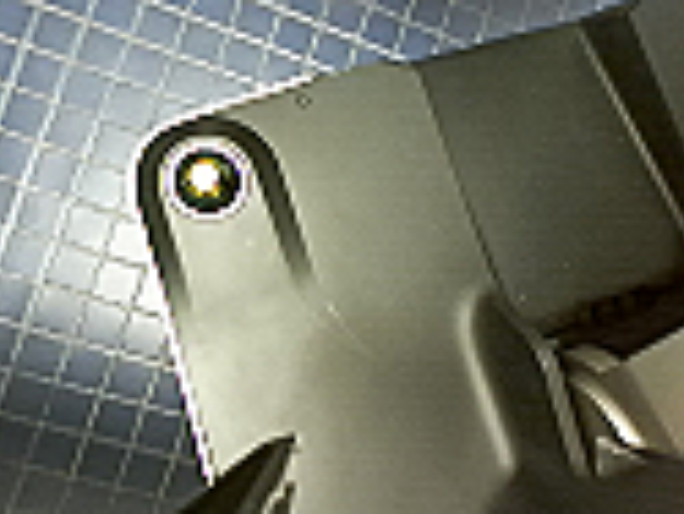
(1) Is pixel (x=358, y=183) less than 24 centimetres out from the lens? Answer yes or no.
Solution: no
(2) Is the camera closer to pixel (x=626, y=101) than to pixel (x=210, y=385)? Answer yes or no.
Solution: no
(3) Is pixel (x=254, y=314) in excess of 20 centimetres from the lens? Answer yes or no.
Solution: yes
